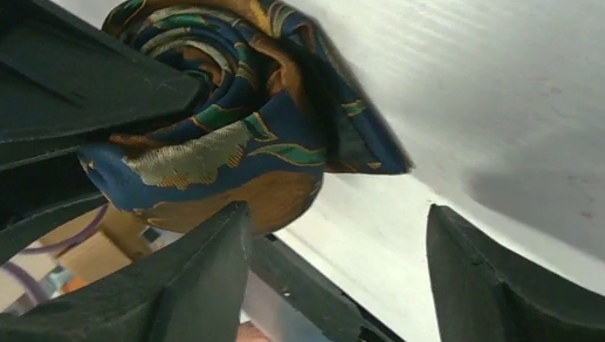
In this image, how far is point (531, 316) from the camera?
0.067 metres

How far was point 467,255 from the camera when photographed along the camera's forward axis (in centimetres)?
10.0

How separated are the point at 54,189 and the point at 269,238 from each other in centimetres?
21.8

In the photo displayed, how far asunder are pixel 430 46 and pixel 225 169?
7.1 centimetres

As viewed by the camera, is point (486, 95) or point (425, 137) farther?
point (425, 137)

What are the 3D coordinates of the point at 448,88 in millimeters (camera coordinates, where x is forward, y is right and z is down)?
(123, 36, -20)

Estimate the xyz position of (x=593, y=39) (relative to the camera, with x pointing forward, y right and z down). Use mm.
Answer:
(85, 52, -23)

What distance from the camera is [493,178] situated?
0.135 m

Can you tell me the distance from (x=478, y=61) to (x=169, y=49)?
4.06 inches

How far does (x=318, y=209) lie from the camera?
10.07 inches

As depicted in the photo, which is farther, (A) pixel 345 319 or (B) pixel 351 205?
(A) pixel 345 319

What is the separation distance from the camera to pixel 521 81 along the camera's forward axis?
4.10 inches

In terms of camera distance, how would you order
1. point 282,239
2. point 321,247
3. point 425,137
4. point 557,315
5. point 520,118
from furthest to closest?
1. point 282,239
2. point 321,247
3. point 425,137
4. point 520,118
5. point 557,315

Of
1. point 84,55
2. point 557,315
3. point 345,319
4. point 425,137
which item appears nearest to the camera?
point 557,315

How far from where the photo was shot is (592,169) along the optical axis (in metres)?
0.106

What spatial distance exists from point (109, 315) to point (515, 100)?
8.9 centimetres

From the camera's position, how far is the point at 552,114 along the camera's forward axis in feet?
0.340

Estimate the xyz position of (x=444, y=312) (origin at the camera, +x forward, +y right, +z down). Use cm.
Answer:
(12.3, 3.5, 3.5)

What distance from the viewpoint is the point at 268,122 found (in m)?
0.151

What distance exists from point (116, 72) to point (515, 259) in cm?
13.2

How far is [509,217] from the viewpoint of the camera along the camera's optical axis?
0.141 meters

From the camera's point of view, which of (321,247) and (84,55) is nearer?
(84,55)

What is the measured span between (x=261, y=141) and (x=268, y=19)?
36 mm
